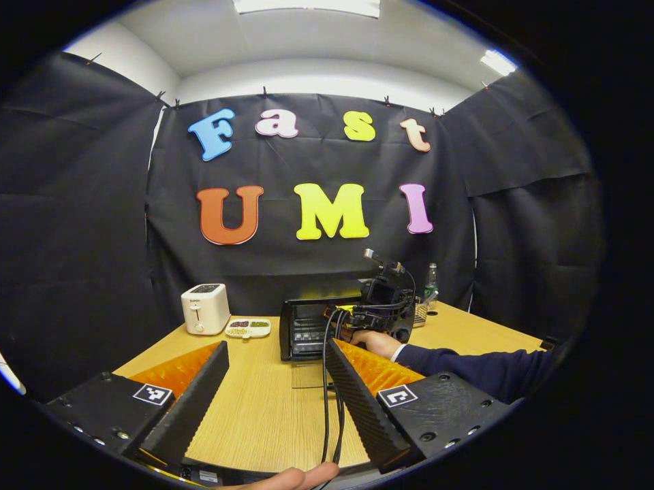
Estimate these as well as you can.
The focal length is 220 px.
dist the point at (196,193) to the point at (353,407) (centimeters) = 98.3
dist the point at (159,187) to the point at (195,290) (centimeters) = 60.7
dist the point at (381,143) to the point at (433,250) (centimeters) = 66.5
